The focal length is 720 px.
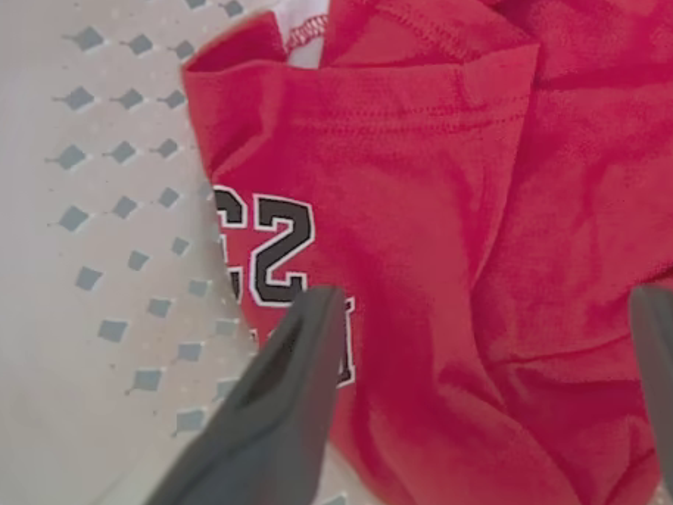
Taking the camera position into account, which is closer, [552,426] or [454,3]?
[552,426]

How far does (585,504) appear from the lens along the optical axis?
0.557 ft

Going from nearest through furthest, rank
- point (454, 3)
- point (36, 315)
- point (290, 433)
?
point (290, 433), point (36, 315), point (454, 3)

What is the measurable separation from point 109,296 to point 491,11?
124mm

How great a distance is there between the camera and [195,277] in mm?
208

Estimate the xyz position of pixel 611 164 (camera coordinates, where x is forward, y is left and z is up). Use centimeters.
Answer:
(18.8, -7.4, 2.4)

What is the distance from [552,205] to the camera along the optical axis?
0.633 feet

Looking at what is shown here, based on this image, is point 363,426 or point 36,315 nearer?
point 36,315

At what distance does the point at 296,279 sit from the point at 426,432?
0.186 feet

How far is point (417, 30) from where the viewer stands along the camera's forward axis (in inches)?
8.44

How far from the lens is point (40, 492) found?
14.7 centimetres

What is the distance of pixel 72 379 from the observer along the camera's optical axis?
0.540 feet

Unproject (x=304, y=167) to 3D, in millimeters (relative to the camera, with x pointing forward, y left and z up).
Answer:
(218, 9, 25)

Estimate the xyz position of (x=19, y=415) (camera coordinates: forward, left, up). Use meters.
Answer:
(0.153, 0.057, -0.030)

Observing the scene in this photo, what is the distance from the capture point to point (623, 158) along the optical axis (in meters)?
0.19

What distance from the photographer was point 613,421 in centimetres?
18.3

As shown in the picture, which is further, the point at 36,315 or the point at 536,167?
the point at 536,167

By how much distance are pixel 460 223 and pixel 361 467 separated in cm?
6.8

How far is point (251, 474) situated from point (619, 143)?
147mm

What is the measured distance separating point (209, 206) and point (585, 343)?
111 mm

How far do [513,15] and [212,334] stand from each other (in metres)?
0.12

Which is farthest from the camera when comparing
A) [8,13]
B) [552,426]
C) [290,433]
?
[552,426]

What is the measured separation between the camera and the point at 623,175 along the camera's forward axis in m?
0.19
